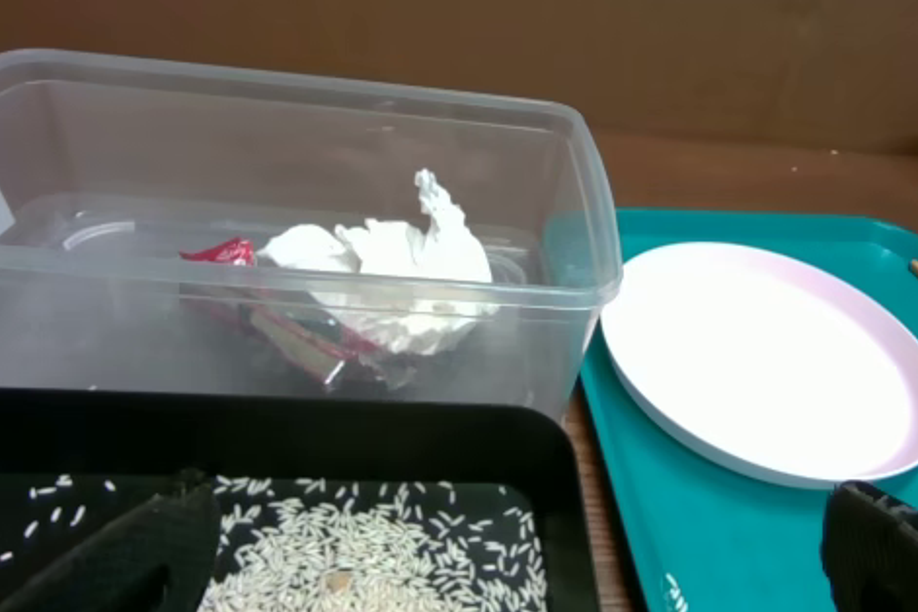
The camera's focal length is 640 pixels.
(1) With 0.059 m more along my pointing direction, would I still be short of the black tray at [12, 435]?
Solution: yes
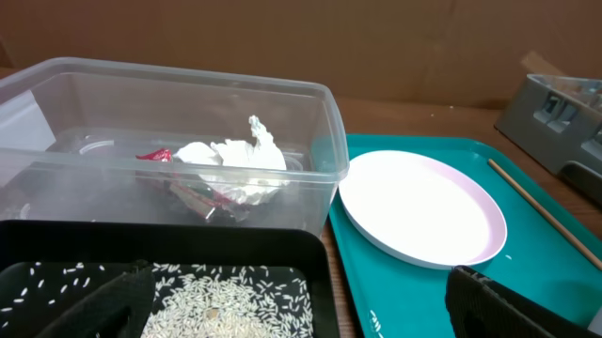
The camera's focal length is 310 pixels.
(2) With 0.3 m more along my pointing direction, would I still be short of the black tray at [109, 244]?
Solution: no
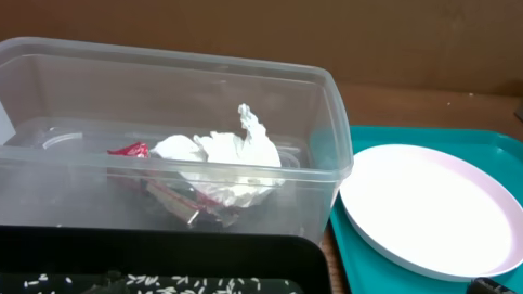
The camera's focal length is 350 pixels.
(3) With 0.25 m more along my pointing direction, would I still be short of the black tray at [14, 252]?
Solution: no
